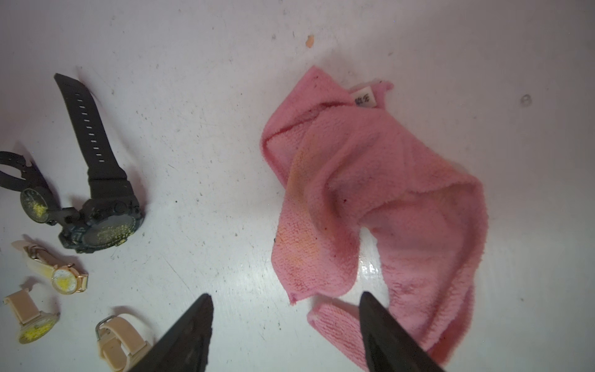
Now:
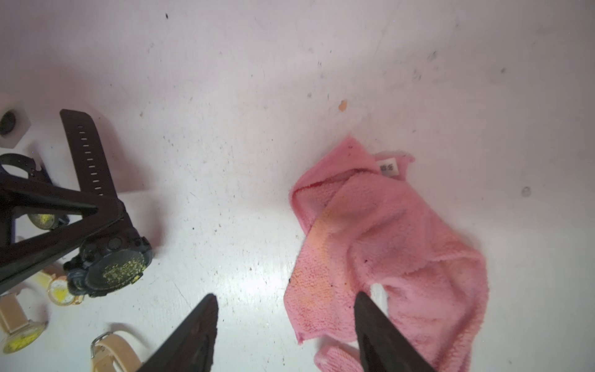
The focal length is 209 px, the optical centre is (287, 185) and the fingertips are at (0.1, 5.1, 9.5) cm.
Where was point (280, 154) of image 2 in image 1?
[250, 107]
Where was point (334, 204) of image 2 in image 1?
[304, 144]
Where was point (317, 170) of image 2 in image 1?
[283, 110]
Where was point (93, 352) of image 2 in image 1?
[99, 335]
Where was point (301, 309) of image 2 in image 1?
[289, 268]
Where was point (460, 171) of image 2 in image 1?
[446, 90]
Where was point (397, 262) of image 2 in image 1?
[378, 196]
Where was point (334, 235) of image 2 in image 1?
[310, 180]
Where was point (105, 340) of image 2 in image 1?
[109, 323]
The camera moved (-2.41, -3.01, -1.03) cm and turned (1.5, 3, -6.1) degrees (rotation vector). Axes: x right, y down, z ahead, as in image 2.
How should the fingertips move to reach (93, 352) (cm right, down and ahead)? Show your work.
Match in image 1: (99, 335)
Lens distortion: small
Without the rotation = (99, 335) rotated by (-1.5, -3, 6.1) degrees = (58, 329)
Shift in x = 58 - 93 = -35 px
Pixels from centre = 58 - 287 = -229 px
Depth = (focal length · move right - pixels from centre · move ahead) / shift = (209 · (-2.41) - (-229) · (-1.03)) / (-35) = (-503.69 - 235.87) / (-35) = -739.56 / (-35) = 21.1 cm
Right of the camera ≈ -19.6 cm
Down from the camera ≈ 15.8 cm
From the fingertips = (right, down, depth) - fingertips = (-19.6, 15.8, 21.1) - (0.1, 5.1, 9.5) = (-19.7, 10.7, 11.6) cm
Would closing now pinch that exact spot? no
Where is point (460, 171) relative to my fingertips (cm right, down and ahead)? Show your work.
Match in image 1: (446, 90)
Lens distortion: small, but non-square pixels can throw off triangulation
Estimated depth ≈ 13.9 cm
Right of the camera = (x - centre x) · depth / focal length = (460 - 287) · 13.9 / 209 = 11.5 cm
Down from the camera = (y - centre y) · depth / focal length = (171 - 185) · 13.9 / 209 = -0.9 cm
From the fingertips = (right, down, depth) - fingertips = (11.5, -0.9, 13.9) - (0.1, 5.1, 9.5) = (11.4, -6.0, 4.4) cm
Would closing now pinch that exact spot? no
